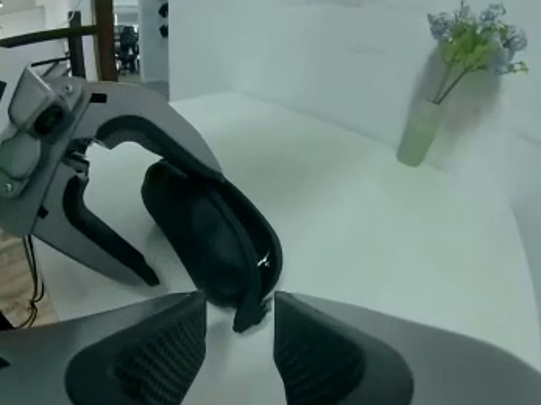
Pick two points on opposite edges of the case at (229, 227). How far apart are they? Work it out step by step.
Physical span ~ 6.7 cm
Edge pixels: (180, 259), (256, 210)
Span in pixels = sqrt((256 - 180)**2 + (259 - 210)**2) = 90 px
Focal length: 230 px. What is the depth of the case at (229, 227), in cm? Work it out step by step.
Depth = focal length * physical span / span in pixels = 230 * 6.7 / 90 = 17.1 cm
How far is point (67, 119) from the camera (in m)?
0.114
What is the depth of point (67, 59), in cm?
150.4
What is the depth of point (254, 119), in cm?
52.5
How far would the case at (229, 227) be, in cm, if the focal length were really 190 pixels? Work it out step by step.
Depth = focal length * physical span / span in pixels = 190 * 6.7 / 90 = 14.1 cm
